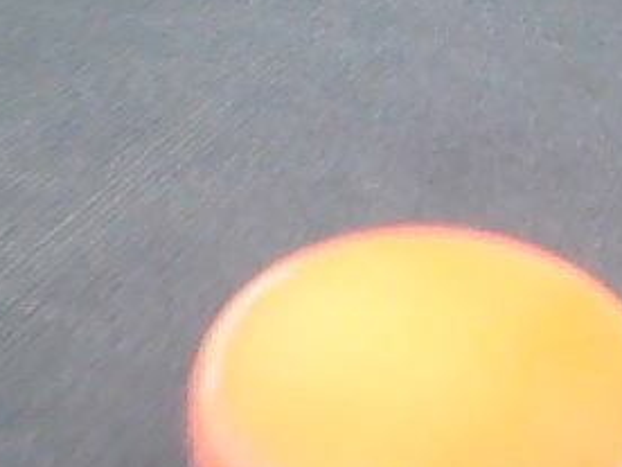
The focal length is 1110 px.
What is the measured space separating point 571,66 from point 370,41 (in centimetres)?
4.8

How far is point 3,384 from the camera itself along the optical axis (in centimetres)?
18.0

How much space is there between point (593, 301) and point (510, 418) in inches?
0.68

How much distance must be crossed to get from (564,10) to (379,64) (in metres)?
0.06

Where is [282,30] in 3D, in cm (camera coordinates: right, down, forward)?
(-0.6, -4.8, 27.3)

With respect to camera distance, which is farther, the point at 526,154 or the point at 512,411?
the point at 526,154

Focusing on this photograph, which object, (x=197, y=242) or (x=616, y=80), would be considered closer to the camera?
(x=197, y=242)

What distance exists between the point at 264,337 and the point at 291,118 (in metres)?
0.15

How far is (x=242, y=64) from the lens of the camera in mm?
260

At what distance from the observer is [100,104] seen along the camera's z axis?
0.25 meters

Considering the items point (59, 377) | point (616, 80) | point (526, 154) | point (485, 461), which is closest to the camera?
point (485, 461)

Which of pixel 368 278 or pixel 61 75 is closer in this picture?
pixel 368 278

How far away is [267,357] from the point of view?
0.10m

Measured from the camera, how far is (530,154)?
9.09 inches

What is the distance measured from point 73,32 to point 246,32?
0.132ft

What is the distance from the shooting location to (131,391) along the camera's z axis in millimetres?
177

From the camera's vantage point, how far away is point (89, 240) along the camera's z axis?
211mm

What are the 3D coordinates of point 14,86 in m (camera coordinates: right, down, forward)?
(-0.064, -0.032, 0.253)

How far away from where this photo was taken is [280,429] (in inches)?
3.43

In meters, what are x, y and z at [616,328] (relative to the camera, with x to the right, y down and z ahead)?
(0.027, 0.008, 0.096)

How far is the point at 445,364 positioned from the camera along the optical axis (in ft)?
0.30

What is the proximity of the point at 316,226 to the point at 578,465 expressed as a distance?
133 mm

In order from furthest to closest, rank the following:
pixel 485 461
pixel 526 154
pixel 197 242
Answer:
pixel 526 154, pixel 197 242, pixel 485 461
